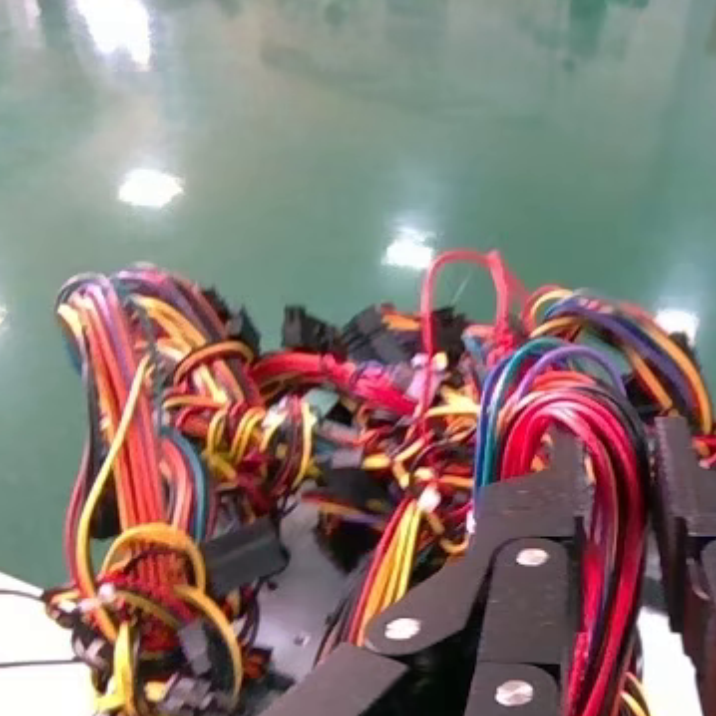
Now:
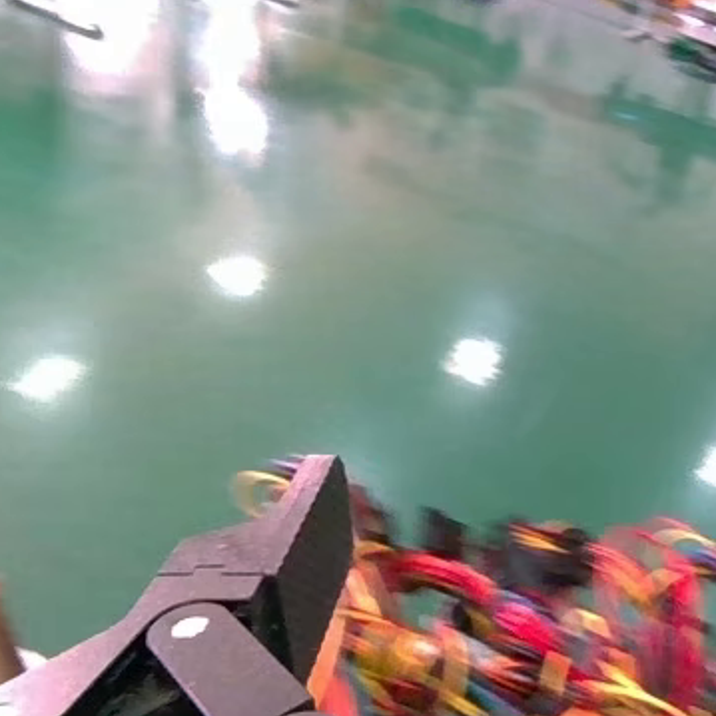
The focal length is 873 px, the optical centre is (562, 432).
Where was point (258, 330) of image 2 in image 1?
[179, 237]
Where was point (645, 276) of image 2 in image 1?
[568, 132]
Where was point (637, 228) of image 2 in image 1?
[555, 83]
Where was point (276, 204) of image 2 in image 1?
[172, 101]
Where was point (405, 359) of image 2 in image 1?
[339, 248]
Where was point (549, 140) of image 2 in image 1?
out of view
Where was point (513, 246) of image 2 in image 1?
[427, 116]
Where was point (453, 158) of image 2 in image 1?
[352, 29]
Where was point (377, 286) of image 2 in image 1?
[290, 173]
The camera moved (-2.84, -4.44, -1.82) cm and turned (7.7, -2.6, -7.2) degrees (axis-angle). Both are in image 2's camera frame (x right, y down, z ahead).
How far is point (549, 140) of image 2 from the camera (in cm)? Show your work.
In image 1: out of view, so can't triangulate
Depth ~ 368.6 cm
